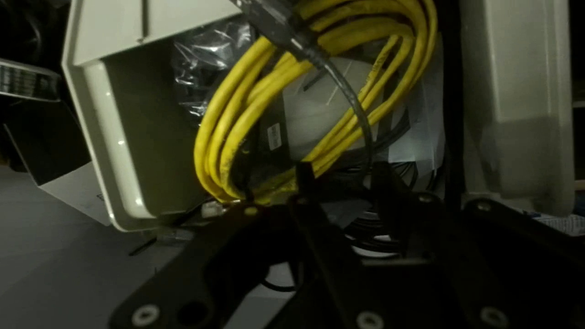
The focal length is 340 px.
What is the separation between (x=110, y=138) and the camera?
0.613 ft

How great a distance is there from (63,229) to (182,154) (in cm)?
24.7

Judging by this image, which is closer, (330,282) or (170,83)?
(330,282)

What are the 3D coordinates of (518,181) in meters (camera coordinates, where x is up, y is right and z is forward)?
(-0.005, 0.077, 0.114)

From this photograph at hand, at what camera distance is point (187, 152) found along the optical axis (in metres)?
0.225

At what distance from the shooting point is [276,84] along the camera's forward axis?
0.525ft

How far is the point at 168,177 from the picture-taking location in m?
0.209

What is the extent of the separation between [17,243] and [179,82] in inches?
10.59

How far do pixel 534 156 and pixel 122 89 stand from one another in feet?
0.633

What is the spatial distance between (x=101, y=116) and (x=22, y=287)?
258mm

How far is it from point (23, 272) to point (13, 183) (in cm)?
8.9

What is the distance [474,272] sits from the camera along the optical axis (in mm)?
80

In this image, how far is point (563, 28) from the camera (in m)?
0.092

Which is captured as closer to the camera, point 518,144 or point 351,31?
point 518,144

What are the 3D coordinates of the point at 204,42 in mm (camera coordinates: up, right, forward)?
(66, -48, 182)

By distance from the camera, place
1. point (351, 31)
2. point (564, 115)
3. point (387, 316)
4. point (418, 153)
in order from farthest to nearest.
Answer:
point (418, 153) > point (351, 31) > point (564, 115) > point (387, 316)

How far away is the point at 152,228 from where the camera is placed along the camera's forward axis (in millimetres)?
201

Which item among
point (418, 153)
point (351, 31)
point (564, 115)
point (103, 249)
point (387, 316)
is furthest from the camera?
point (103, 249)

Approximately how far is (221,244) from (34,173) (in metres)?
0.242

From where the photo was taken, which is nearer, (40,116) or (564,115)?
(564,115)

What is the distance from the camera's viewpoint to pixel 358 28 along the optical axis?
163 mm

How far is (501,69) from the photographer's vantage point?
0.339 ft

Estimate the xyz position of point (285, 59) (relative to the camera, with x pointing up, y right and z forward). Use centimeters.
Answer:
(5.0, -0.4, 15.9)
